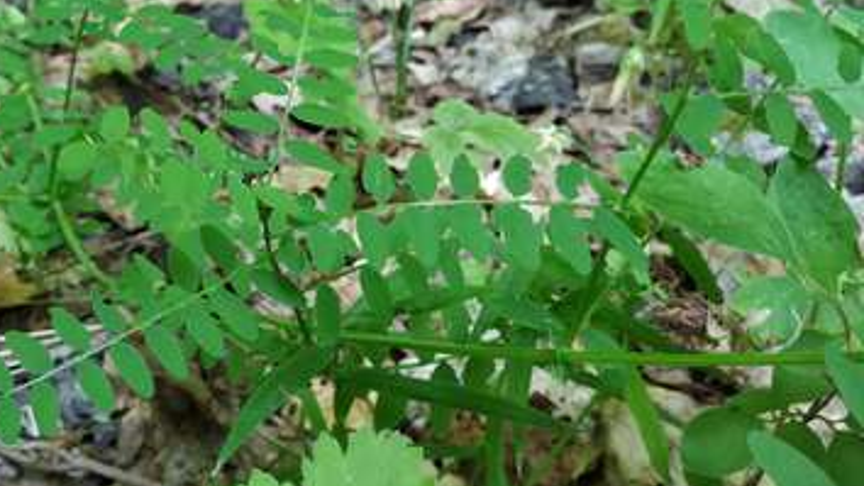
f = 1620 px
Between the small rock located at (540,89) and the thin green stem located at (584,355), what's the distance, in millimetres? 364 mm
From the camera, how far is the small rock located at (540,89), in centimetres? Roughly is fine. 82 cm
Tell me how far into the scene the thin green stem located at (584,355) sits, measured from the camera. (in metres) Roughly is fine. 0.47 m
